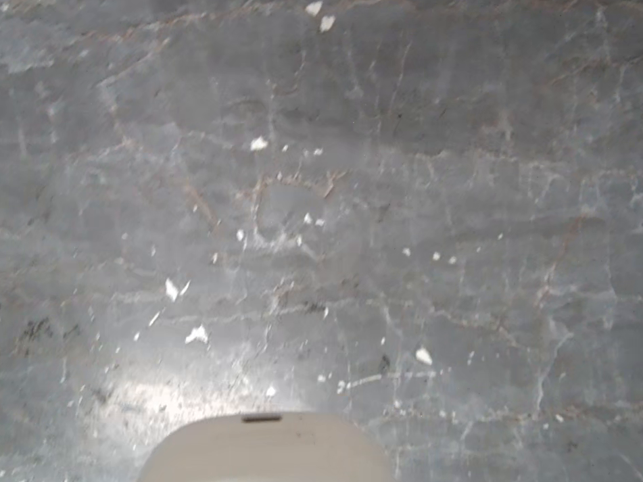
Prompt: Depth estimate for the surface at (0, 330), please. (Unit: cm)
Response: 21.1 cm

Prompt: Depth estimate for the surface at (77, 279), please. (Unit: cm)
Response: 20.9 cm

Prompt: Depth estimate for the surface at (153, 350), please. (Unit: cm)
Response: 21.7 cm

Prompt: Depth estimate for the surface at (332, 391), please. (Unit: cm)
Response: 22.7 cm

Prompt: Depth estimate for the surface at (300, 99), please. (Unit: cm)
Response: 20.0 cm

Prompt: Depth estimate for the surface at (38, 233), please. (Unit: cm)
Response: 20.3 cm

